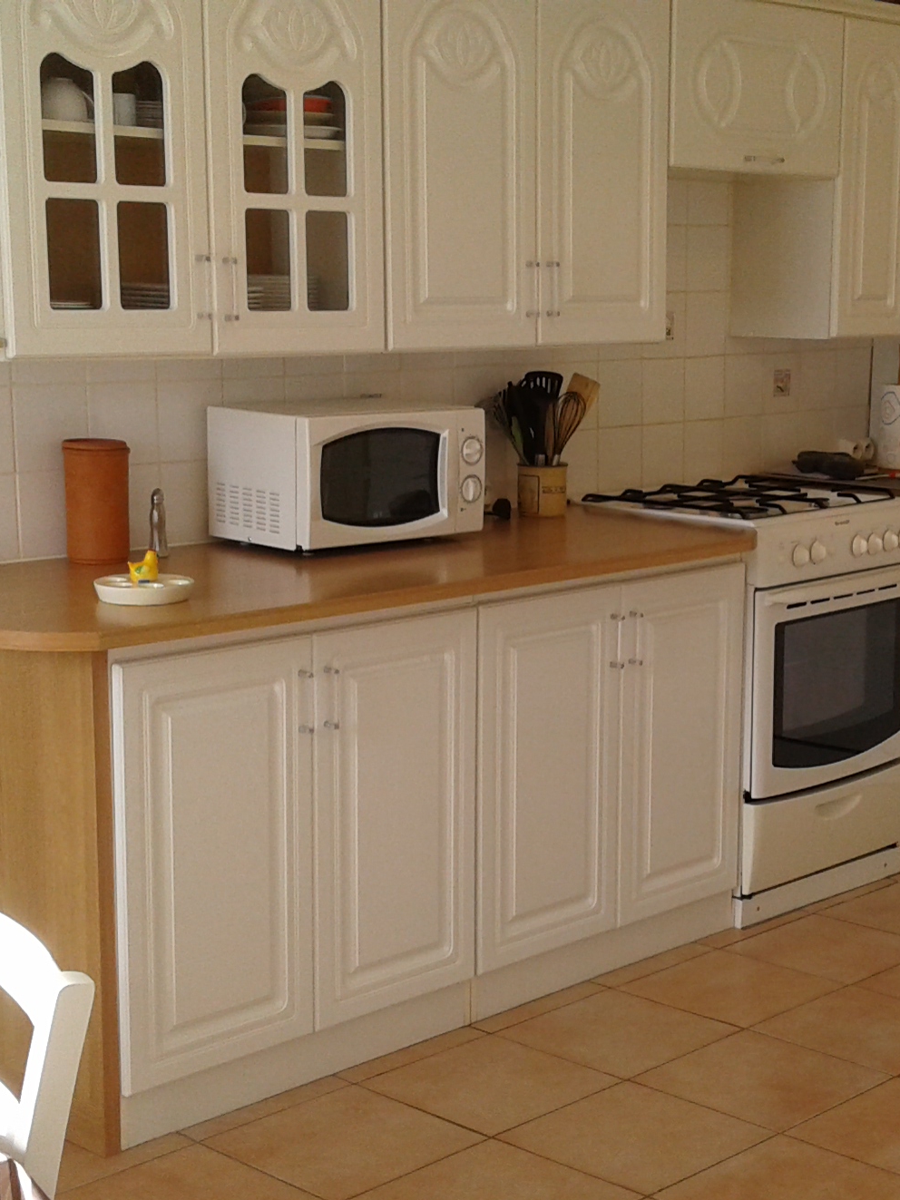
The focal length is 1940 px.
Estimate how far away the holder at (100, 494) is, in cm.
349.8
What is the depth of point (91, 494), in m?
3.44
